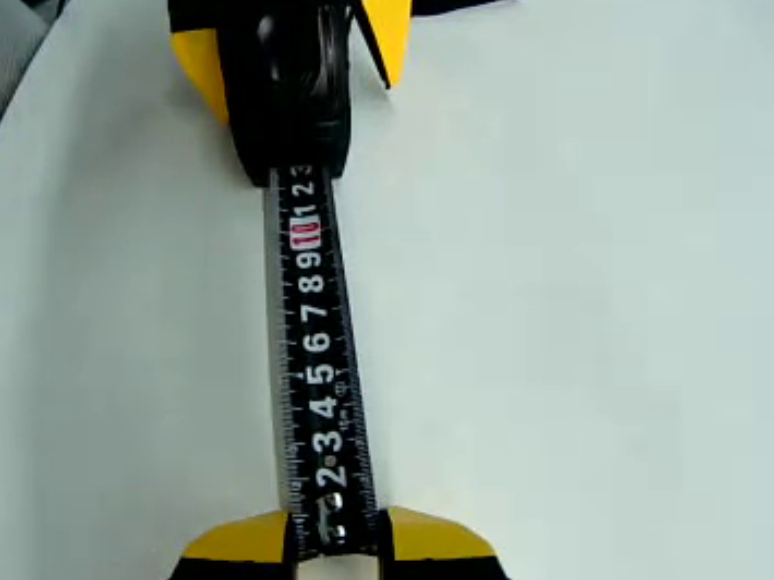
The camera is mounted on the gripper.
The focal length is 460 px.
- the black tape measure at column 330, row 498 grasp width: 2 centimeters.
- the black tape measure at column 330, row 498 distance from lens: 12 centimeters.
